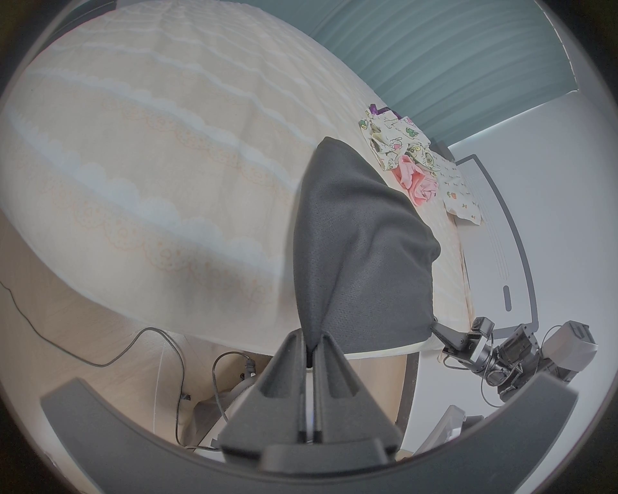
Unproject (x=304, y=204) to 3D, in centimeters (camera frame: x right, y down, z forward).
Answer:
(-0.4, -3.3, 12.9)

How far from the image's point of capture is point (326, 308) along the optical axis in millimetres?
114

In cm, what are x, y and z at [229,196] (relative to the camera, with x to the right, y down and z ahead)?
(-5.5, -3.5, 10.7)

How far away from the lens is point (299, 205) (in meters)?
0.133

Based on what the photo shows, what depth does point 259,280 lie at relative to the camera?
0.109 m

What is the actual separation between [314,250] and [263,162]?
3.41 inches

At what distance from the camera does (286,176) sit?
0.142m

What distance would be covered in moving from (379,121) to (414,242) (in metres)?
0.411

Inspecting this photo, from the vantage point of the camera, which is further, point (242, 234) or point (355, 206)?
point (355, 206)

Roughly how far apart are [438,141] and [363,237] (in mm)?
2069

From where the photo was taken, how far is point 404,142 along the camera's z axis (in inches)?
13.53

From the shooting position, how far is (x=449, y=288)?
0.478 meters

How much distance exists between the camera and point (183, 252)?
84 millimetres

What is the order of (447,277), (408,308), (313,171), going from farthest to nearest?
(447,277) > (408,308) > (313,171)

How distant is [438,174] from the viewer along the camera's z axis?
0.923 metres

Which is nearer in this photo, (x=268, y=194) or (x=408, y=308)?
(x=268, y=194)

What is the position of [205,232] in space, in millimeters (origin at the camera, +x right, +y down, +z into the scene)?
(-64, -9, 93)

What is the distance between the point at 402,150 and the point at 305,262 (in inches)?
16.17

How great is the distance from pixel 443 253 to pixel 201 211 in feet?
2.296

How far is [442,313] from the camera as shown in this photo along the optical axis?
352 mm

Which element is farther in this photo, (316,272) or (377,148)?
(377,148)

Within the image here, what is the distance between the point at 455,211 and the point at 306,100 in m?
1.134

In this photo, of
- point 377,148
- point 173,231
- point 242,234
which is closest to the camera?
point 173,231
